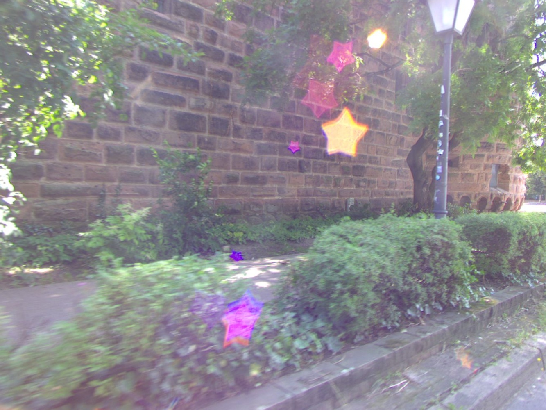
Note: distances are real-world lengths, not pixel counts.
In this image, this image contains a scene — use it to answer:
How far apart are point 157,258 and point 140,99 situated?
12.5 ft

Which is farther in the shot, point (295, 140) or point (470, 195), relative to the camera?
point (470, 195)

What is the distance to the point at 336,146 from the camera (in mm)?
13281

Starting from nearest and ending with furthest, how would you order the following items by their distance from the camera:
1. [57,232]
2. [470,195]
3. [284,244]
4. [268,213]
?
[57,232] < [284,244] < [268,213] < [470,195]

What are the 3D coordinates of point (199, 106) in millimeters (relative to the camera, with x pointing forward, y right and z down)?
(9635, -1766, -2264)

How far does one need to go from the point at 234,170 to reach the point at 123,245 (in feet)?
15.8

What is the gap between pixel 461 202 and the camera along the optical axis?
681 inches

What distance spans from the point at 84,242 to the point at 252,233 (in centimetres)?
373

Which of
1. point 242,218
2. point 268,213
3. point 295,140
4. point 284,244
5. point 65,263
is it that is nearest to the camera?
point 65,263

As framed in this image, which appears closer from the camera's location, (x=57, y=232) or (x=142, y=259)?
(x=142, y=259)

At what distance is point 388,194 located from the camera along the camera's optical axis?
1559cm

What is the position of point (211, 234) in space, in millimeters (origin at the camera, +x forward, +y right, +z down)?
(7573, -1157, 523)

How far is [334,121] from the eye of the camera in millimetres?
13211

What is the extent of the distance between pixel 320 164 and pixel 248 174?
2.96 meters

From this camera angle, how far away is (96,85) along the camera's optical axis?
486cm

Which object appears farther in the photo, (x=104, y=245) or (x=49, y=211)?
(x=49, y=211)

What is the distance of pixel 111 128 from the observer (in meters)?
8.22

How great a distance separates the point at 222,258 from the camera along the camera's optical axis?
7.05m

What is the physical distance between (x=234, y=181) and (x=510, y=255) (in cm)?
676

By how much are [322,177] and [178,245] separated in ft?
22.1

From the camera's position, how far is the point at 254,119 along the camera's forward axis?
1079cm

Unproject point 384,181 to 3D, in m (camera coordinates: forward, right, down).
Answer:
(15.26, 4.15, -0.84)

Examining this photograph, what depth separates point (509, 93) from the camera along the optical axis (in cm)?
629
